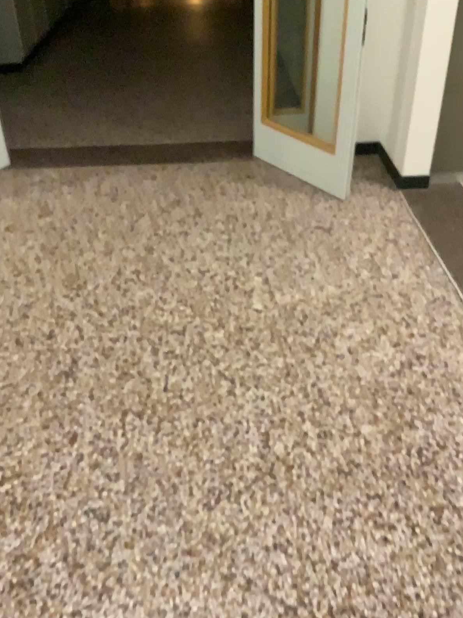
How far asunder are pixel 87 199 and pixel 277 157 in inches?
50.7

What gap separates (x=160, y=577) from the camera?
1890 millimetres

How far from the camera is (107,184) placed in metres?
4.13

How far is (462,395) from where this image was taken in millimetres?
2470

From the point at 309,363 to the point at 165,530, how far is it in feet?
3.13

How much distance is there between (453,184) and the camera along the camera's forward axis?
401cm

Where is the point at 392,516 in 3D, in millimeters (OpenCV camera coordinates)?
(513, 661, 2045)

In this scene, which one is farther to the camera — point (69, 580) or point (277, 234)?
point (277, 234)

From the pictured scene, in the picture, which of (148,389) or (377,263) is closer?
(148,389)

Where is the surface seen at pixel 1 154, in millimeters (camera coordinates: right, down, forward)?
(-1578, -1058, 4295)

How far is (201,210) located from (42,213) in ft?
3.16

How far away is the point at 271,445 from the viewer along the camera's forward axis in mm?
2294

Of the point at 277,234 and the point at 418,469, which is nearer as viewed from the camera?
the point at 418,469

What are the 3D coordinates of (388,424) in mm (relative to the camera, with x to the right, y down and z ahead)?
(582, 428, 2357)

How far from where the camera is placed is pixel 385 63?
13.3 feet

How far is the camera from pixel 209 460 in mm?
2249

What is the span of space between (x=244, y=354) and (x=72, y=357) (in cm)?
74

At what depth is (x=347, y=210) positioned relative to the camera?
3728 mm

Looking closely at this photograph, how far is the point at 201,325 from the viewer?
2.87 meters

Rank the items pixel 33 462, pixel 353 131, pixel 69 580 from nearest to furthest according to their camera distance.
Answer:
pixel 69 580 < pixel 33 462 < pixel 353 131

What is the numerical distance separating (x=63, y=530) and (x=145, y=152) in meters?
3.10

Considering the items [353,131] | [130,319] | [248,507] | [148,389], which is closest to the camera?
[248,507]

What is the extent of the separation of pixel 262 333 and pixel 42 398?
3.19 ft
